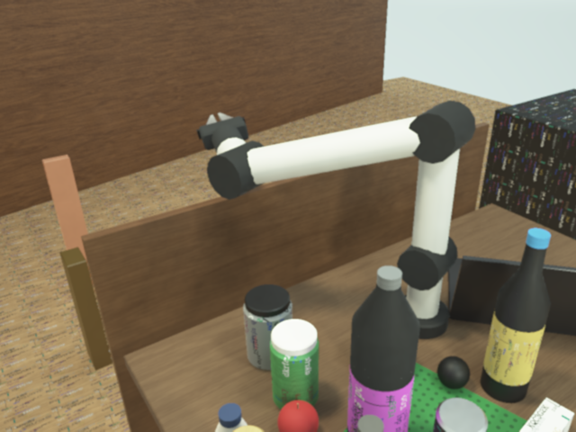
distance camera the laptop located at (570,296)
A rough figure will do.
around 87 cm
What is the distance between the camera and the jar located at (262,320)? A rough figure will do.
around 85 cm
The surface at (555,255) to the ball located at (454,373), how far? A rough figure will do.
around 56 cm
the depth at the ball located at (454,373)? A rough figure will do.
around 82 cm
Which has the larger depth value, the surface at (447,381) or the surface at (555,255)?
the surface at (555,255)
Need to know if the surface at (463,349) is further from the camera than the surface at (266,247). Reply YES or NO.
NO
